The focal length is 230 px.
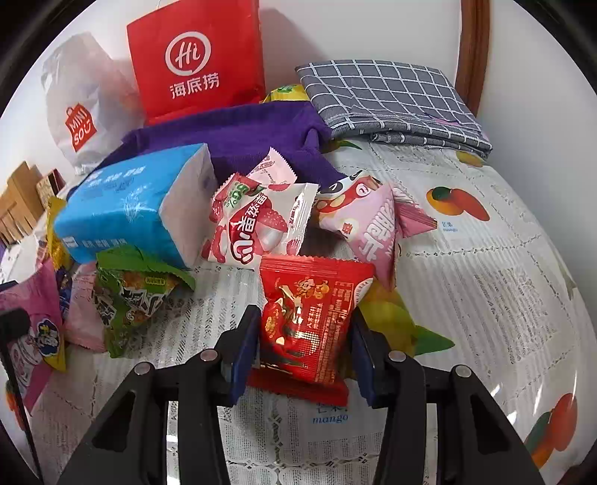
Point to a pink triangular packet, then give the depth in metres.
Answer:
(369, 227), 0.111 metres

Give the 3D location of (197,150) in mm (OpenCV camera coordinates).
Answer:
(-81, -79, 150)

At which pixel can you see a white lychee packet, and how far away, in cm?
[253,223], 13.3 cm

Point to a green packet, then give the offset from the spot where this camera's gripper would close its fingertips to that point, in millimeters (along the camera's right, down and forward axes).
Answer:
(130, 294), offset (-93, -15, -33)

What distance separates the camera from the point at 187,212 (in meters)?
0.14

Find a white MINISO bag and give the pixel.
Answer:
(80, 100)

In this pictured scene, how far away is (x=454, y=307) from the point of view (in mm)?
124

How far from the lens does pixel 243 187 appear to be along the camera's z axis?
14.2cm

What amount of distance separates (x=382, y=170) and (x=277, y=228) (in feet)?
0.52

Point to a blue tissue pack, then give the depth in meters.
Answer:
(130, 208), 0.110 meters

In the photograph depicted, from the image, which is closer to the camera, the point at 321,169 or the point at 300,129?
the point at 321,169

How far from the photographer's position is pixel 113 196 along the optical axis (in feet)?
0.39

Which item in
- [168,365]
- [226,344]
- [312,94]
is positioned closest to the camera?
[226,344]

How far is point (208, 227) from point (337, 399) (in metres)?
0.15

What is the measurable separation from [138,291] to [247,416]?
0.278 feet

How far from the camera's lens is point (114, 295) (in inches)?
3.77

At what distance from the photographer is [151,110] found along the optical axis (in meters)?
0.30

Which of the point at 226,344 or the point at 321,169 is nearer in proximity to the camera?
the point at 226,344

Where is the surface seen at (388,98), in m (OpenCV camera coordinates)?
(0.145, -0.266, 0.308)

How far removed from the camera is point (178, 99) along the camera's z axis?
29.2cm

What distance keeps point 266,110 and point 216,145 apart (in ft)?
0.35

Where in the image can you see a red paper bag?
[197, 60]

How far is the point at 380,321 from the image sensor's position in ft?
0.40
